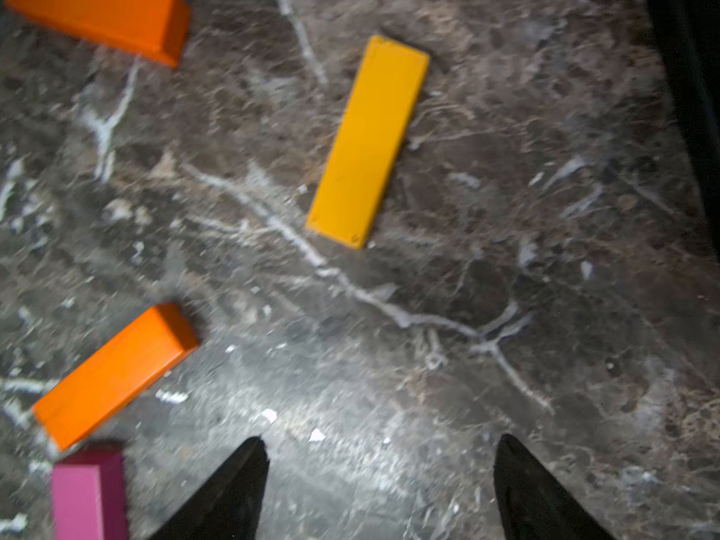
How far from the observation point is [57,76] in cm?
18.2

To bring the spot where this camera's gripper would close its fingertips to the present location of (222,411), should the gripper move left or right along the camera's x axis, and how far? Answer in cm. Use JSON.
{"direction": "left", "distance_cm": 8.3}

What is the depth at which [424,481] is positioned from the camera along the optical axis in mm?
160

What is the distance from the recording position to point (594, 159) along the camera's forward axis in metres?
0.148

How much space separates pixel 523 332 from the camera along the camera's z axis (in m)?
0.153

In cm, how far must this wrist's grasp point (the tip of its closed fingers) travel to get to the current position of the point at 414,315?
7.6

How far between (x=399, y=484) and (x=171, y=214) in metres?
0.188

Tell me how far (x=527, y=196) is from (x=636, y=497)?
15.6 centimetres

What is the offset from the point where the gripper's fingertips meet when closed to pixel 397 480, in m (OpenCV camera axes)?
(0.015, 0.055, 0.068)

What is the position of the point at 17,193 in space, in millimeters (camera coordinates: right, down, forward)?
(-198, -41, 187)

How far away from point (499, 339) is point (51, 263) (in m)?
0.257

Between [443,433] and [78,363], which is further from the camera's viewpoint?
[78,363]

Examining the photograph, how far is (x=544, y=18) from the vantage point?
15.0cm

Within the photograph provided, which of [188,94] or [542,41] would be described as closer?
[542,41]

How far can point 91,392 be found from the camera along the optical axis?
169 millimetres

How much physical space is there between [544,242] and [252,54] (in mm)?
180

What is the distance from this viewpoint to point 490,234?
15.4cm

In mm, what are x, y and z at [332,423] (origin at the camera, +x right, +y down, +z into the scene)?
(-15, 79, 166)

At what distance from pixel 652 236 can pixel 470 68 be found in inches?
4.76

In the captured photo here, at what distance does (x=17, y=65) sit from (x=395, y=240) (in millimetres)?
235

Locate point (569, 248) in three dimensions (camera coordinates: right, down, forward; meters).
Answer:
(0.107, -0.010, 0.150)

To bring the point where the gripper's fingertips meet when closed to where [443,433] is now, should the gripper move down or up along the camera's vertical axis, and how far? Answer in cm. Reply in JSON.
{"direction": "down", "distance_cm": 2.9}

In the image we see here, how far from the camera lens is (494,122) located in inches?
6.04

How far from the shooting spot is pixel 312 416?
0.549 feet
